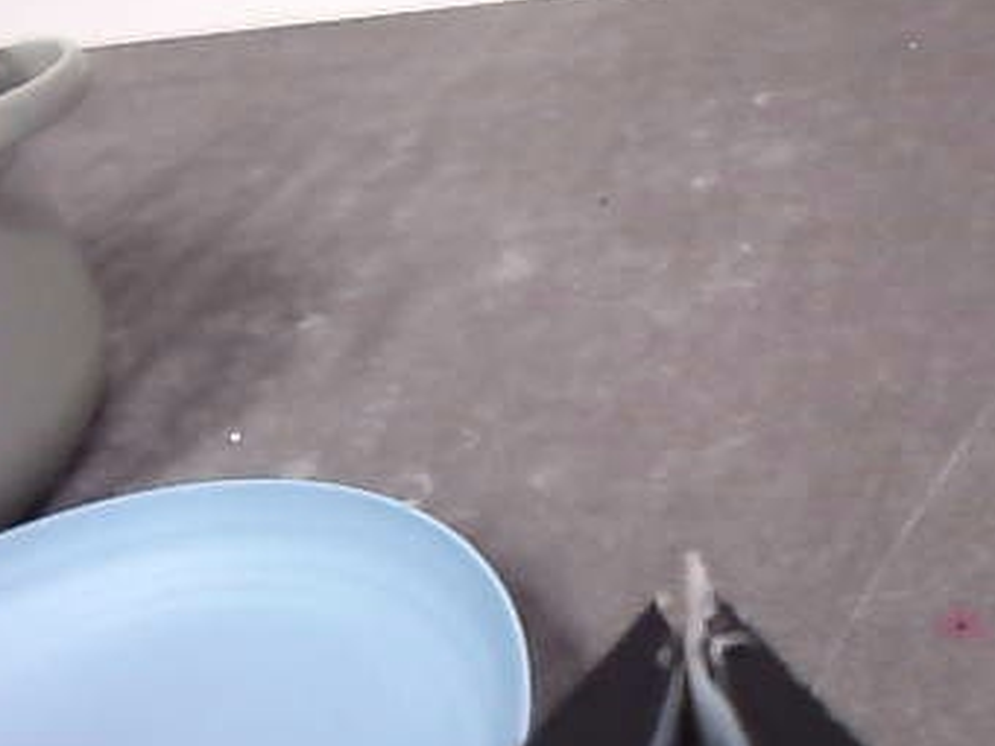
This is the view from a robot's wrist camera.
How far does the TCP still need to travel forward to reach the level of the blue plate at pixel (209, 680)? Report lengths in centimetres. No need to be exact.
15 cm along the approach axis.

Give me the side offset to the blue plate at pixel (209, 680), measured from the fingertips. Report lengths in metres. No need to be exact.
Maybe 0.11 m to the left.

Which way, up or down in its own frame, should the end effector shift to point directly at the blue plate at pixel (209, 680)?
It's down in the gripper's frame.

